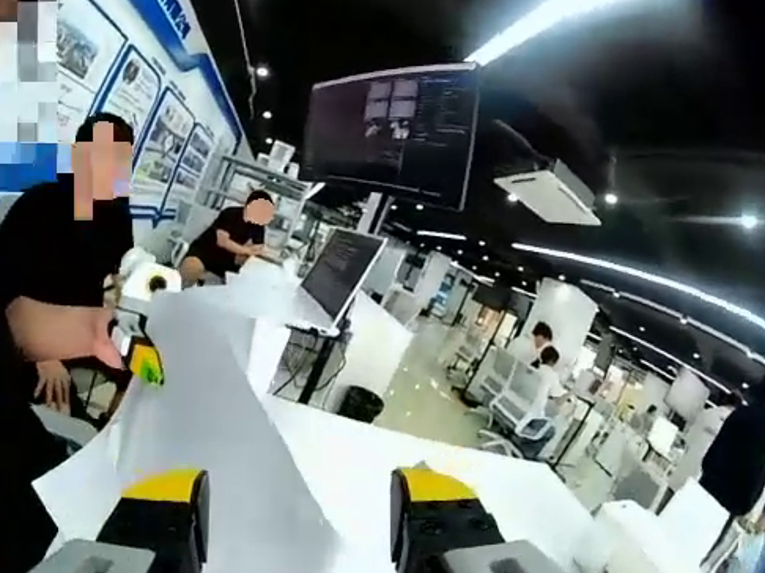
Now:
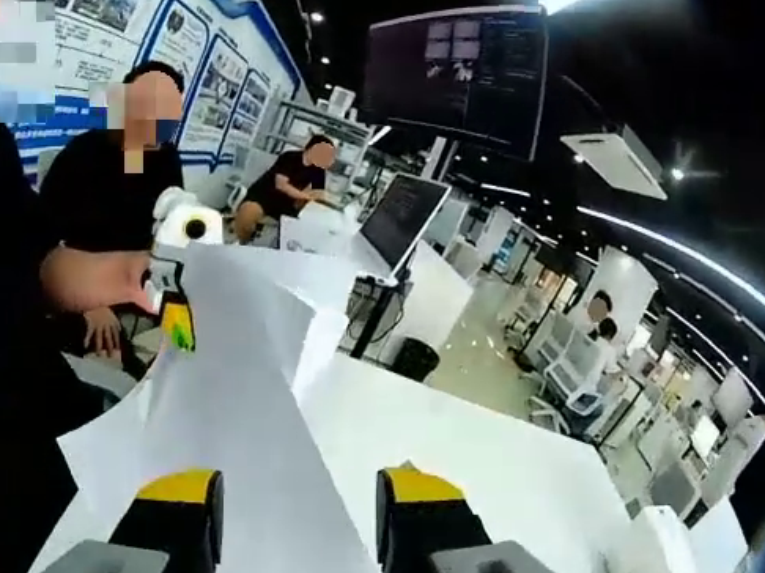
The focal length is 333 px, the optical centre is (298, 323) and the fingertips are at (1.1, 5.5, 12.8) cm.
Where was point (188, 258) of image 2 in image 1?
[153, 308]
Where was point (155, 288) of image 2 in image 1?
[123, 333]
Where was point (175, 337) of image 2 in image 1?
[144, 373]
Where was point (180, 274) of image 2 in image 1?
[144, 324]
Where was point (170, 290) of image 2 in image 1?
[137, 335]
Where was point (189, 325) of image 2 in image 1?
[157, 362]
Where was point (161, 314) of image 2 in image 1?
[128, 356]
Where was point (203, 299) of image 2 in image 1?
[171, 340]
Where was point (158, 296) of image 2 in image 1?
[126, 340]
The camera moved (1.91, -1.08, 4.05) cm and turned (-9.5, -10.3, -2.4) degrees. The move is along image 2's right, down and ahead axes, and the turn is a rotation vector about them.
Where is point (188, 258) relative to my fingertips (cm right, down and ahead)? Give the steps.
Match in image 1: (153, 308)
Lens distortion: too large to triangulate
Depth ~ 32.5 cm
Right of the camera ~ -11.3 cm
Down from the camera ~ -6.7 cm
From the fingertips = (right, down, depth) - fingertips = (-11.3, -6.7, 32.5) - (1.1, 5.5, 12.8) = (-12.4, -12.2, 19.7) cm
Between the fingers? no
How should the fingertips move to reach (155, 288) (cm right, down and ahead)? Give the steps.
Match in image 1: (123, 333)
Lens distortion: too large to triangulate
Depth ~ 30.4 cm
Right of the camera ~ -14.1 cm
Down from the camera ~ -3.4 cm
From the fingertips = (right, down, depth) - fingertips = (-14.1, -3.4, 30.4) - (1.1, 5.5, 12.8) = (-15.2, -8.9, 17.6) cm
Between the fingers? no
